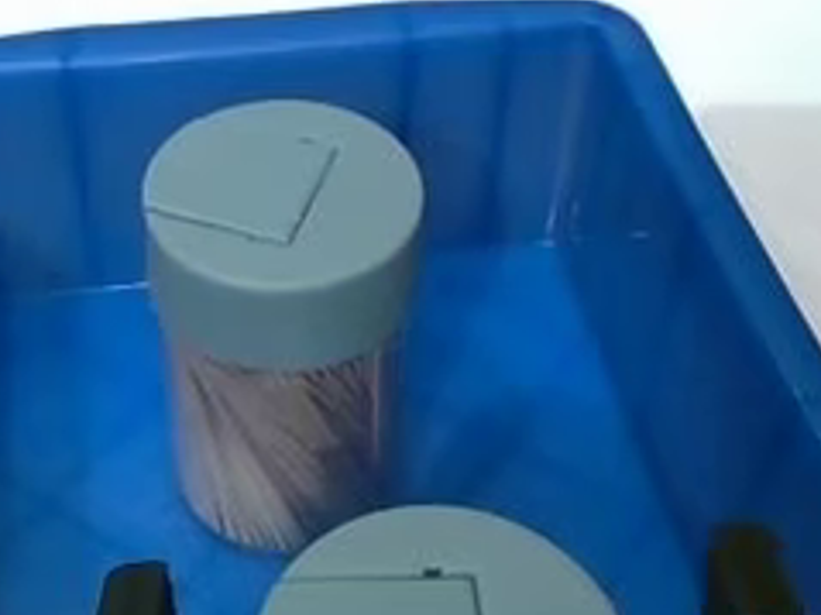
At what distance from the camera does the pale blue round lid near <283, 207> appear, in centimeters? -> Roughly 22.1 cm from the viewpoint.
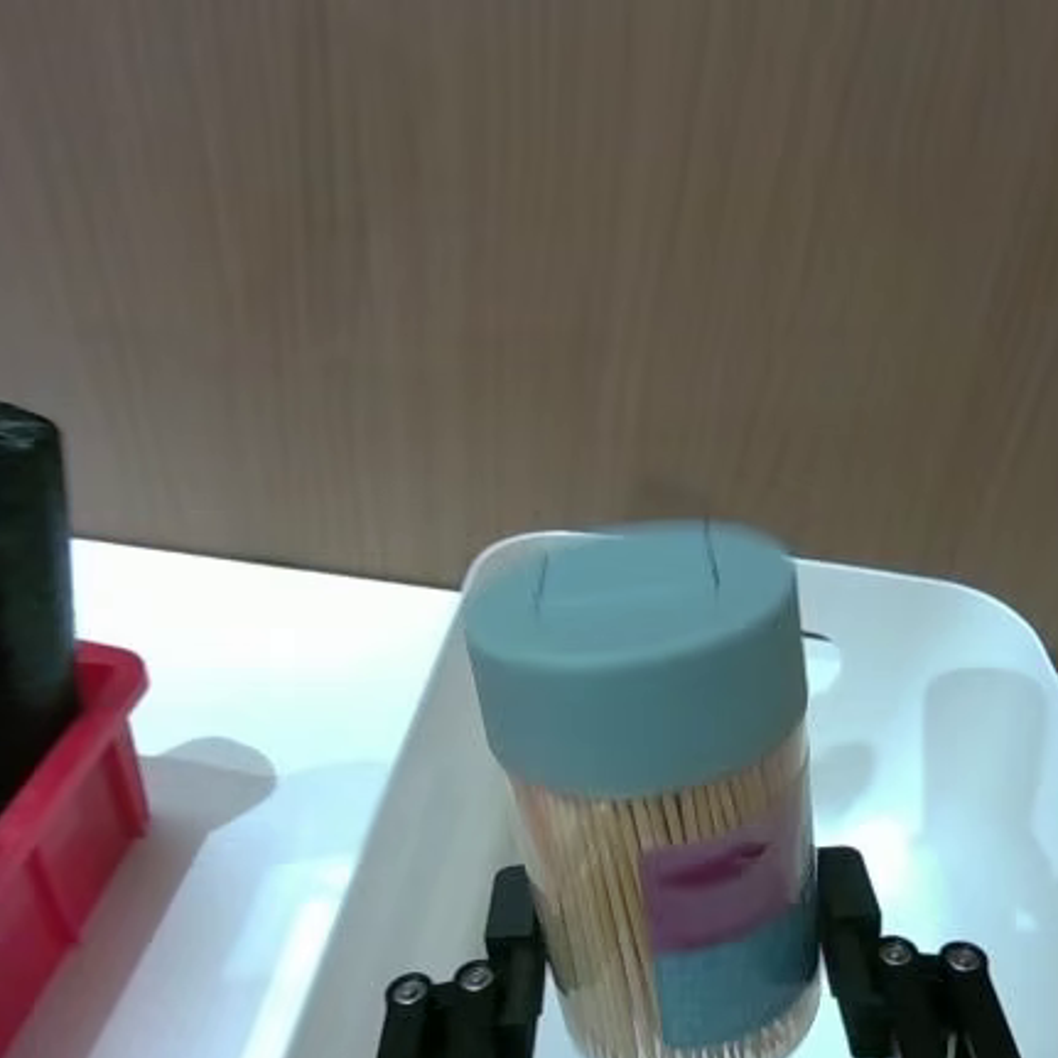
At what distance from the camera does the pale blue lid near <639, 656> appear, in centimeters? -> Roughly 11.0 cm from the viewpoint.
